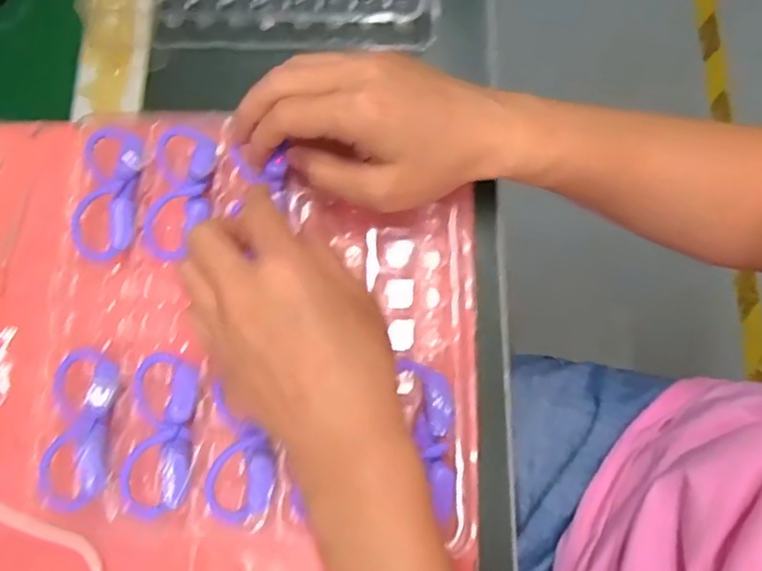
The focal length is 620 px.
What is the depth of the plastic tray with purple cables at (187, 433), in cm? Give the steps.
Endpoints: (54, 369), (473, 366)
Physical span ≈ 25.2 cm
Apparent span = √((473 − 54)² + (369 − 366)²) = 419 px
Depth = focal length × physical span / apparent span = 620 × 25.2 / 419 = 37.3 cm
